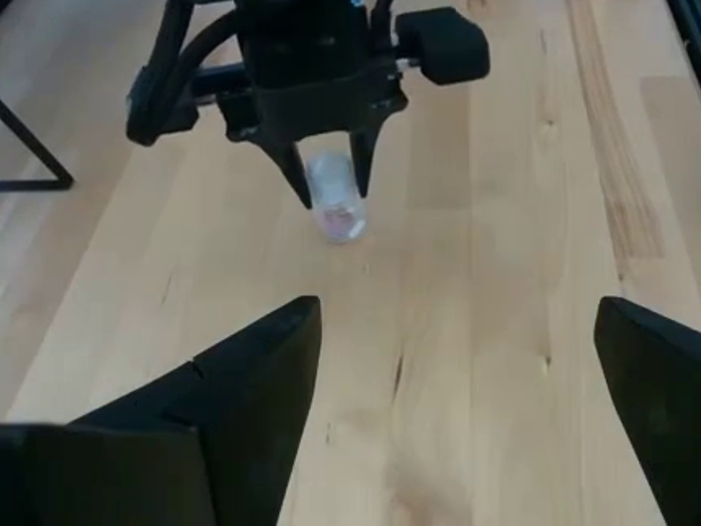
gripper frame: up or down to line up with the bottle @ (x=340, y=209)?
down

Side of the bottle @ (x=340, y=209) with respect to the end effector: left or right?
left

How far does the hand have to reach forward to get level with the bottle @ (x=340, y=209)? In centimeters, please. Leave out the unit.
23

